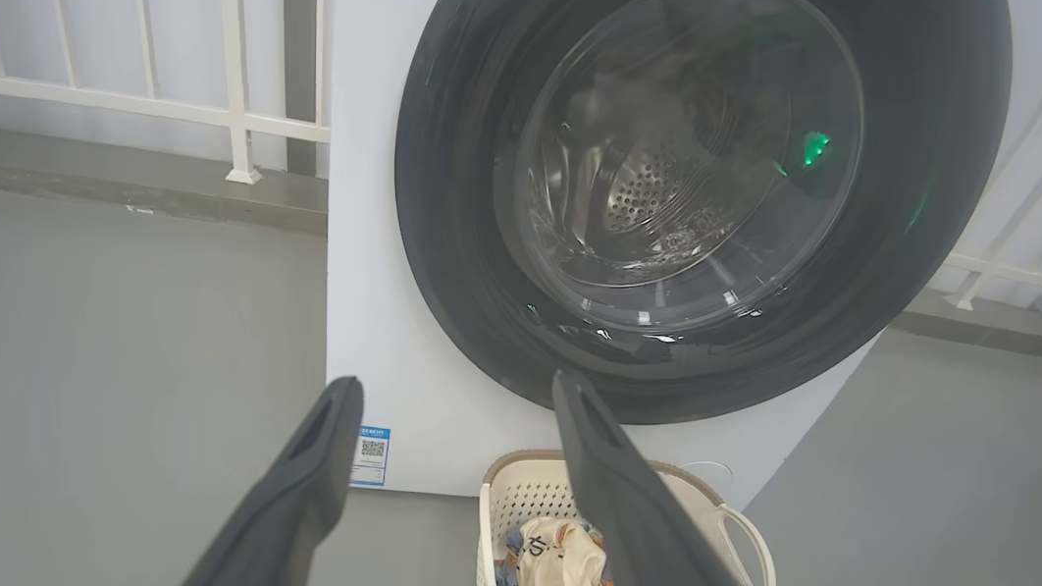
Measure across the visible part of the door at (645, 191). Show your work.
Physical size ≈ 45.9 cm
Edge pixels: (395, 191), (982, 191)
Size in pixels = 982 - 395 = 587 px
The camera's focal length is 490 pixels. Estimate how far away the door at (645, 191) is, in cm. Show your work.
Depth = focal length · physical size / size in pixels = 490 · 45.9 / 587 = 38.3 cm
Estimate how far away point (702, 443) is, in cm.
58.0
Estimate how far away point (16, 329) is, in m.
0.736
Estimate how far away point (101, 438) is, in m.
0.608
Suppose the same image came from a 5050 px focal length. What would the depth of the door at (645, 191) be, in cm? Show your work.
Depth = focal length · physical size / size in pixels = 5050 · 45.9 / 587 = 394.9 cm
